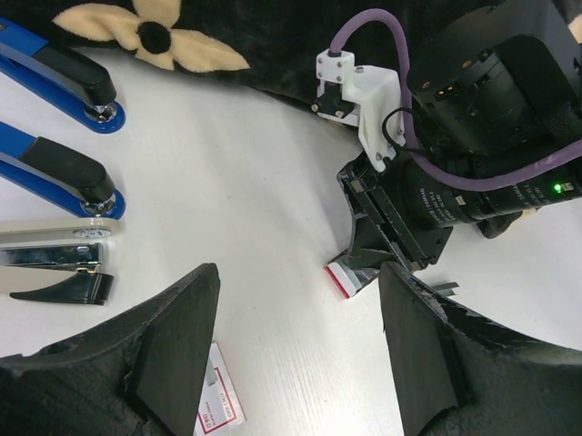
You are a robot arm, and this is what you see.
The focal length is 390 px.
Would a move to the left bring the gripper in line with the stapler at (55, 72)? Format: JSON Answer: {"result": true}
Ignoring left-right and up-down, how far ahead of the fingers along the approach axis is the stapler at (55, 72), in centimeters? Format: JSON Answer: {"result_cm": 22.4}
